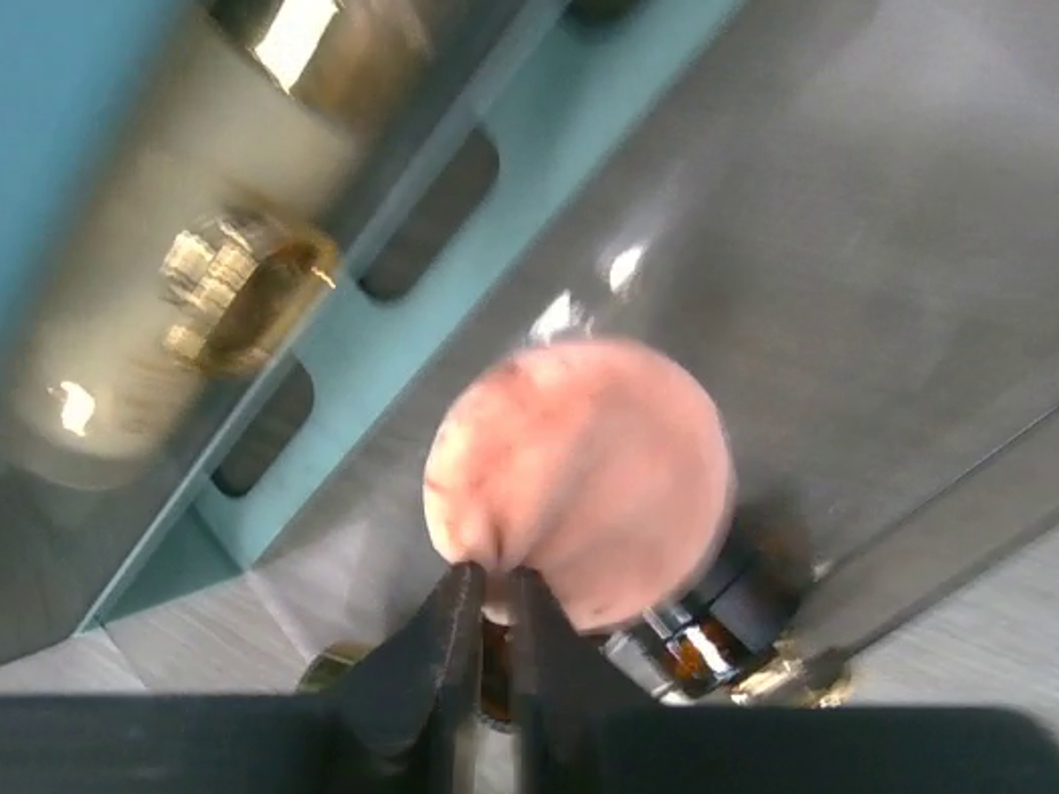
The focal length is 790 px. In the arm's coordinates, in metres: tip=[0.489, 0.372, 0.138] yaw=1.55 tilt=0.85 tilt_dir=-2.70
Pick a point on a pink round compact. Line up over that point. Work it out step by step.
Pink round compact: pixel (579, 481)
Going straight down, the gripper lands at: (661, 499)
Gap right in the picture ≈ 0.017 m, after correcting for the viewing angle (in raw pixels, the point is left of the landing spot)
Gap up in the picture ≈ 0.019 m
Picture right, in the arm's axes = (cos(yaw), sin(yaw)) = (cos(1.55), sin(1.55)) = (0.021, 1.000)
Picture up, in the arm's axes = (-sin(yaw), cos(yaw)) = (-1.000, 0.021)
Move = gap right × picture right + gap up × picture up = 0.017 × (0.021, 1.000) + 0.019 × (-1.000, 0.021) = (-0.019, 0.017) m
Goal = tip + move = (0.489, 0.372) + (-0.019, 0.017) = (0.470, 0.389) m
Length of the move = √((-0.019)² + 0.017²) = 0.025 m
Lined up to begin with (within 0.02 m)? 0.025 ≥ 0.02, so no
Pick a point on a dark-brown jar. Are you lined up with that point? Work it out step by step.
Dark-brown jar: pixel (704, 623)
Going straight down, the gripper lands at: (661, 499)
Gap right in the picture ≈ 0.025 m
Gap up in the picture ≈ -0.025 m
Picture right, in the arm's axes = (cos(yaw), sin(yaw)) = (cos(1.55), sin(1.55)) = (0.021, 1.000)
Picture up, in the arm's axes = (-sin(yaw), cos(yaw)) = (-1.000, 0.021)
Move = gap right × picture right + gap up × picture up = 0.025 × (0.021, 1.000) + (-0.025) × (-1.000, 0.021) = (0.026, 0.024) m
Goal = tip + move = (0.489, 0.372) + (0.026, 0.024) = (0.515, 0.396) m
Length of the move = √(0.026² + 0.024²) = 0.035 m
Lined up (within 0.02 m)? 0.035 ≥ 0.02, so no
